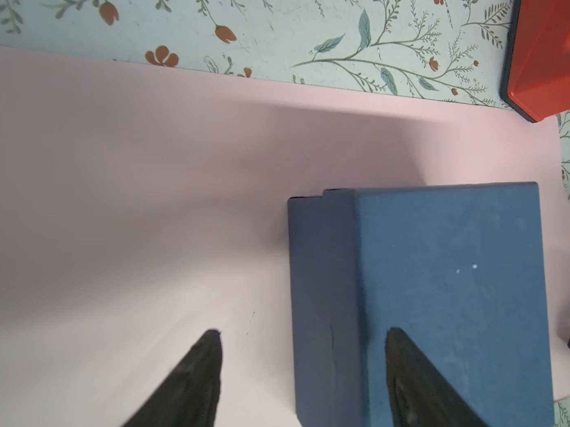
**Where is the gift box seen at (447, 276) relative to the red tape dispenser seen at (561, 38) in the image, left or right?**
Left.

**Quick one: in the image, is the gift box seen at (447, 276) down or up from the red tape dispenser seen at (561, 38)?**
Down.

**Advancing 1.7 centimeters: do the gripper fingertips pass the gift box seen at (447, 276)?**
No.

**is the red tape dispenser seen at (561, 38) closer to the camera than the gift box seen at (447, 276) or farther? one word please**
Farther.

